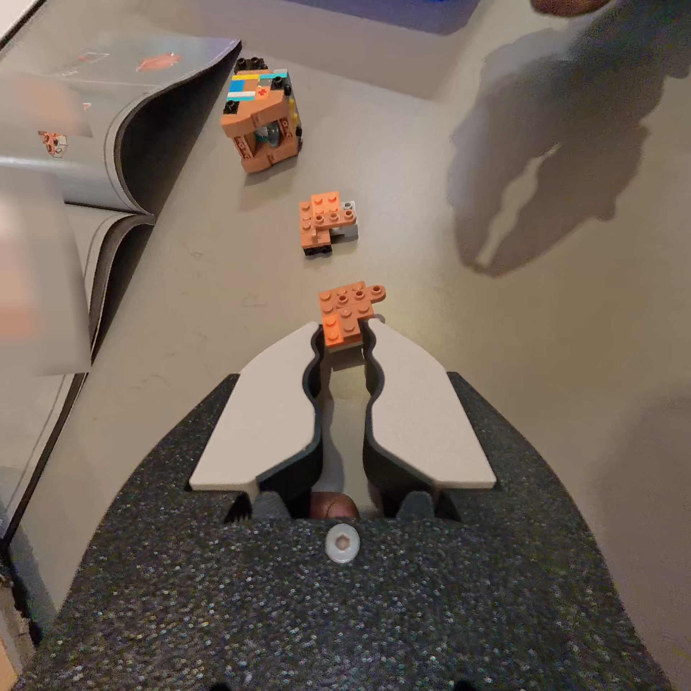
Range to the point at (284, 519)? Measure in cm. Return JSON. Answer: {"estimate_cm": 5.6}
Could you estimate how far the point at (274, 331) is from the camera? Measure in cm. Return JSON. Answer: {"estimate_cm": 15.8}
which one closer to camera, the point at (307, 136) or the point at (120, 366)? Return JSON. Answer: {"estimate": "point at (120, 366)"}
